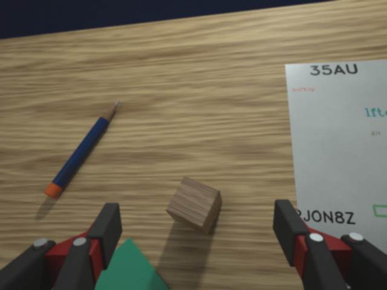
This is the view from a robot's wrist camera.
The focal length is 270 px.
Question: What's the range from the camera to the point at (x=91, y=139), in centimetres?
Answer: 23.4 cm.

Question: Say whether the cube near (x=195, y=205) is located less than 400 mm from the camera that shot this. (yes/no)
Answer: Yes.

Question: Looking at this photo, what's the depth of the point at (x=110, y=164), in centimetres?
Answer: 22.9 cm.

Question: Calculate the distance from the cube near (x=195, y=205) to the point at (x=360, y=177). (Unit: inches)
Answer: 4.7 in.

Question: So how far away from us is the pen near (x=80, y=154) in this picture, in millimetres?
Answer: 228 mm.

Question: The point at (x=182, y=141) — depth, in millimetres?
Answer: 228 mm.

